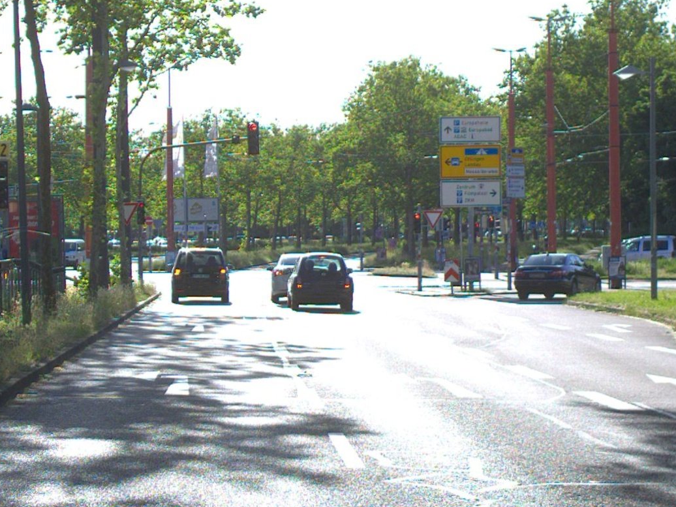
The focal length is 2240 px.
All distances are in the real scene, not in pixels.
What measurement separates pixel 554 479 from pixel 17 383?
334 inches

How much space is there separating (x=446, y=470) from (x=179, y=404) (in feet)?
22.3

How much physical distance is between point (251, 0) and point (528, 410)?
32.4 meters

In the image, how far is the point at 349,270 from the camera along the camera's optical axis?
2331 inches

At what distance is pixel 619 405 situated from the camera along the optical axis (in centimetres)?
2271

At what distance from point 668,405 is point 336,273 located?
120ft

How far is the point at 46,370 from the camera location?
2511 cm

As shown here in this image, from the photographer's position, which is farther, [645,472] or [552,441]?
[552,441]

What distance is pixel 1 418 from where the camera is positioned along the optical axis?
1914 cm

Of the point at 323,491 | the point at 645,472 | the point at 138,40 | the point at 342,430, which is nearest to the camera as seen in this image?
the point at 323,491

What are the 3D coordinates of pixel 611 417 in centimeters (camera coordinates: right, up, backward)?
(253, -151, -2076)

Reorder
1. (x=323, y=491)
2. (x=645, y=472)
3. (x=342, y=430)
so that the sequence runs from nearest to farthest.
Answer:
(x=323, y=491) < (x=645, y=472) < (x=342, y=430)

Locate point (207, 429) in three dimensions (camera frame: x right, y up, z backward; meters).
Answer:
(-1.11, -1.49, -19.04)

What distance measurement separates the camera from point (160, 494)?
13975mm

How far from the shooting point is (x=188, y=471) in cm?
1545

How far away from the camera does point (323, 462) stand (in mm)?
16155

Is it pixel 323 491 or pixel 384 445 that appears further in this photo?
pixel 384 445

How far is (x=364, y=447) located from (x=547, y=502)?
367 cm

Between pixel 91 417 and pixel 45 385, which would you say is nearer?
pixel 91 417

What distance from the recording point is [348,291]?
193 feet

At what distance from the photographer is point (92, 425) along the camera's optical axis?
19.2m

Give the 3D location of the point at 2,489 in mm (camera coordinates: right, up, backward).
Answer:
(-2144, -1496, -14192)

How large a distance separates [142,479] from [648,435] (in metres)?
5.74
